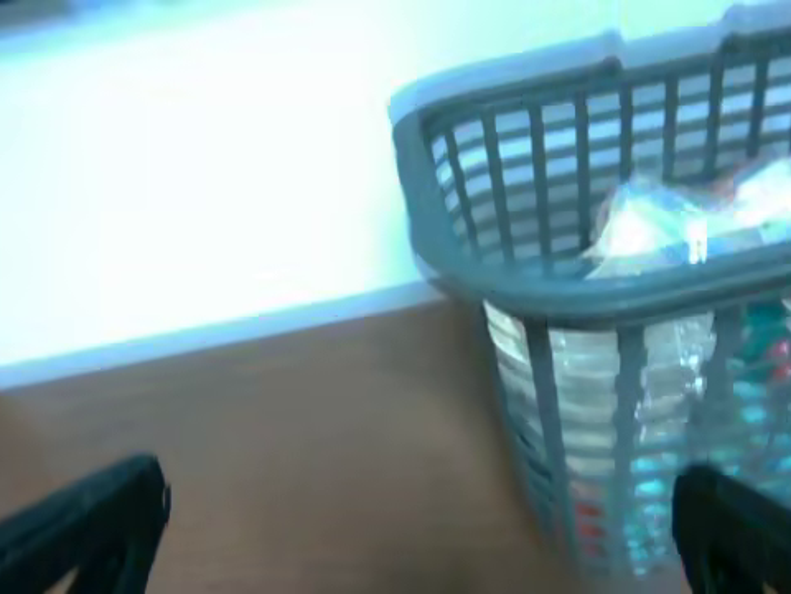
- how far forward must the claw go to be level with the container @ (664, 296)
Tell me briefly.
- Roughly 7.4 cm.
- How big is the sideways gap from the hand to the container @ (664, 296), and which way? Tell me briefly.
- Should be 7.5 cm to the right.
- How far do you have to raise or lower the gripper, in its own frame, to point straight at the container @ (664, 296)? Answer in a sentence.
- Moving 0.2 cm up aligns it.
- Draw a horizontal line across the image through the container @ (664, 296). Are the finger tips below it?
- Yes.
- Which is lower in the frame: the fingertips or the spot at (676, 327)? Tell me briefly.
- In the frame, the fingertips appear lower than the spot at (676, 327).
